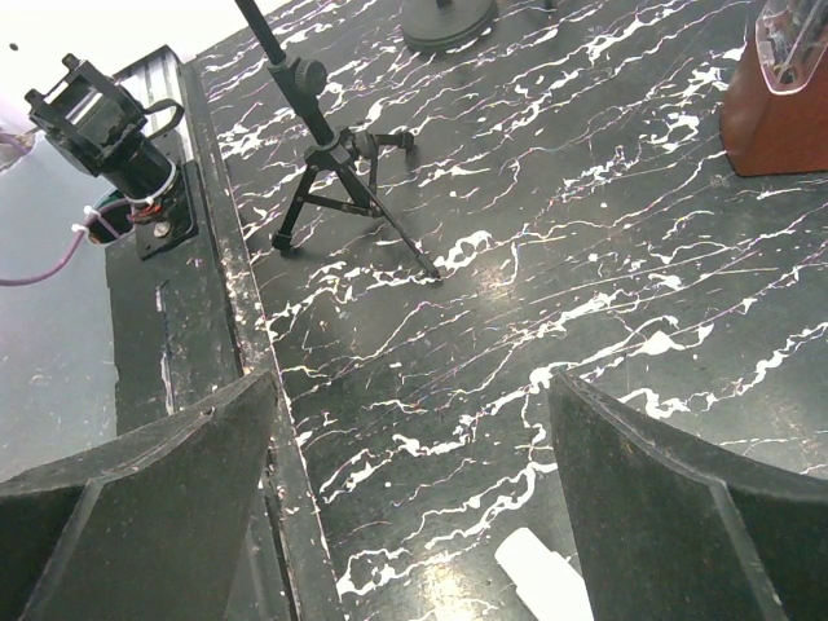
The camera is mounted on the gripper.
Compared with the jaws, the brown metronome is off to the right.
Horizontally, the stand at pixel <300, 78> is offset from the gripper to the left.
